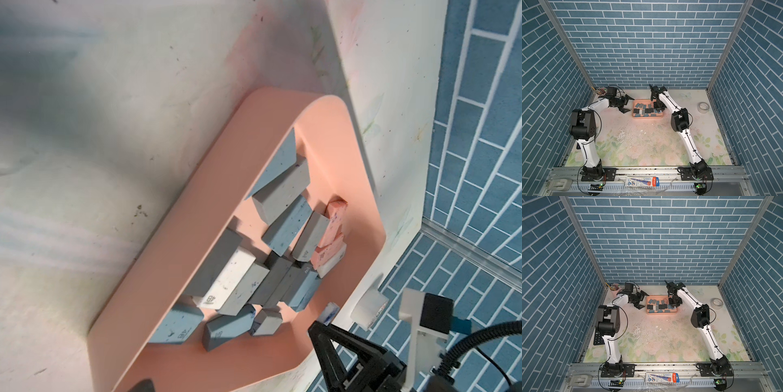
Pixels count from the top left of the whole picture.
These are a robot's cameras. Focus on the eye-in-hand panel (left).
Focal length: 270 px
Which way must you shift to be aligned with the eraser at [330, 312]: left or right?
Right
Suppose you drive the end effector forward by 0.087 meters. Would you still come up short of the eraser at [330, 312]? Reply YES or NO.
YES
